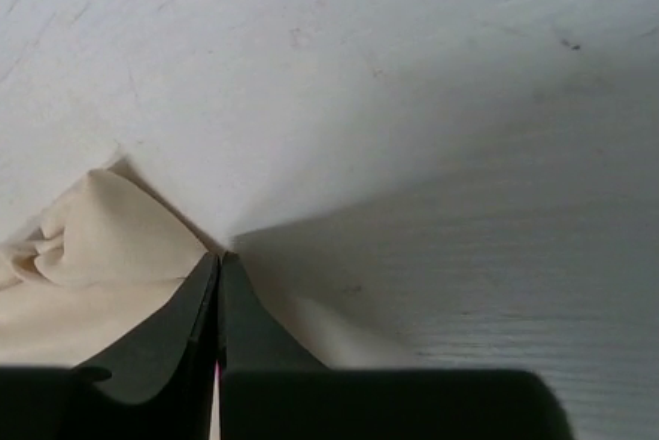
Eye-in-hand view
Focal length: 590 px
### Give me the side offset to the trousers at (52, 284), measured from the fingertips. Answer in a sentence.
The sideways correction needed to align the end effector with the trousers at (52, 284) is 6 cm to the left.

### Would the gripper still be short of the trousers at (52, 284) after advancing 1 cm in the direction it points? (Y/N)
Y

